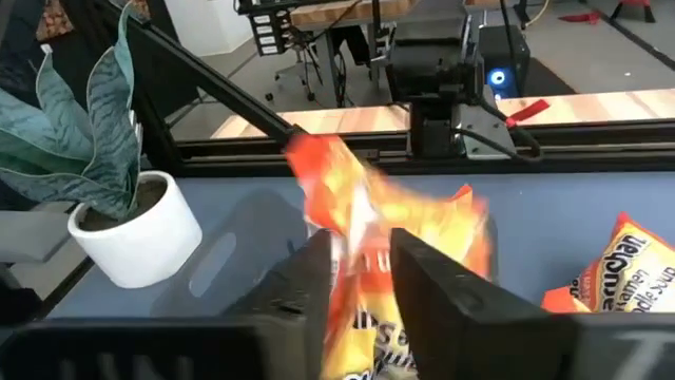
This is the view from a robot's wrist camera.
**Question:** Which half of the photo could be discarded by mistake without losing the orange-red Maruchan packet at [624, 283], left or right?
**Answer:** left

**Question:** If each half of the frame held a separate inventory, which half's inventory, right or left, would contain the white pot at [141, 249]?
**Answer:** left

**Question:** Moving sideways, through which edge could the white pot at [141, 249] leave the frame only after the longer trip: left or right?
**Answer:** right

